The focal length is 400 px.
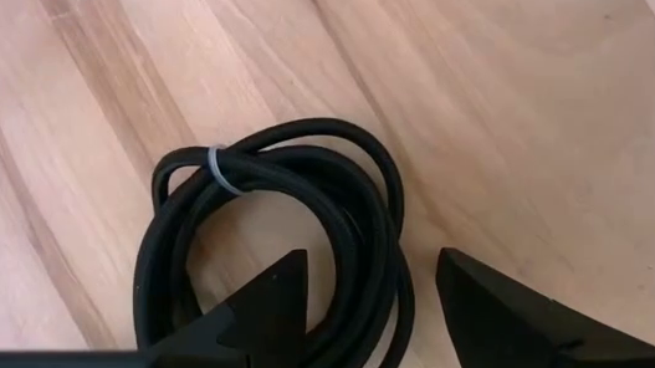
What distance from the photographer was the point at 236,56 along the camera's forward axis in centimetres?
11.6

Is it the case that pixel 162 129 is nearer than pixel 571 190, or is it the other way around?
pixel 571 190

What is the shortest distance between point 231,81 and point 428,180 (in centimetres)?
6.1

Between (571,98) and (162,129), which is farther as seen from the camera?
(162,129)

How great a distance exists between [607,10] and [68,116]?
15.2 centimetres

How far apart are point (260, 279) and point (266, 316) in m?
0.017

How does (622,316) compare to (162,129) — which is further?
(162,129)

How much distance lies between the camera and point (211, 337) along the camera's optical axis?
0.200ft

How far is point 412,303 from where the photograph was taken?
4.09 inches

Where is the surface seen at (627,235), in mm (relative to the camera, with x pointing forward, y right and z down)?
(95, 74, 13)

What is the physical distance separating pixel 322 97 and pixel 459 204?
0.152ft

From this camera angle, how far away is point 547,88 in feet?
0.324

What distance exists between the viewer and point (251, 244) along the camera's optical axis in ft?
0.381

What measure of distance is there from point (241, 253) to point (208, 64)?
0.055m

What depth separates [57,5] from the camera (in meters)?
0.128

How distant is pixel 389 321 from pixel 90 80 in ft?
0.376

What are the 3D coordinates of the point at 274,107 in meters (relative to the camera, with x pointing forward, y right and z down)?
(0.114, -0.015, -0.021)

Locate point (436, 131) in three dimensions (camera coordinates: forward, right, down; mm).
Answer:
(105, 28, -14)

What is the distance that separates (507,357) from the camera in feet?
0.231

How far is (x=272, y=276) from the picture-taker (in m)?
0.086

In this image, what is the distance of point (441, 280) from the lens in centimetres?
10.4
